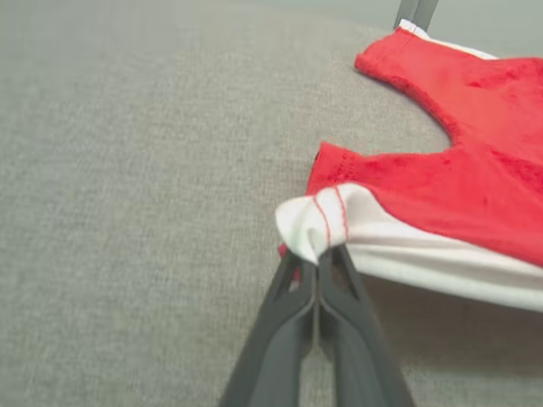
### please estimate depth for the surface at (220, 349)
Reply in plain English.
The distance from the camera to the surface at (220, 349) is 14.3 cm.

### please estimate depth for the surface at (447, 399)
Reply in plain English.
The distance between the lens and the surface at (447, 399) is 13.9 cm.

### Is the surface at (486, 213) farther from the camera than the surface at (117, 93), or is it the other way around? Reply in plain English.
Looking at the surface at (486, 213) and the surface at (117, 93), the one further back is the surface at (117, 93).

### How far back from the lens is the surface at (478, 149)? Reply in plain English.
From the viewpoint of this photo, the surface at (478, 149) is 22.9 cm away.

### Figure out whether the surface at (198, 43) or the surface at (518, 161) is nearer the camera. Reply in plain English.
Looking at the surface at (518, 161) and the surface at (198, 43), what sits nearer the lens is the surface at (518, 161).

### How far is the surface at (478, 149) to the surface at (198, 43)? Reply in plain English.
The estimated distance from the surface at (198, 43) to the surface at (478, 149) is 21.7 cm.

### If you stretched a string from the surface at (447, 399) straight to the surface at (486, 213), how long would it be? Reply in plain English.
From the surface at (447, 399) to the surface at (486, 213) it is 9.9 cm.

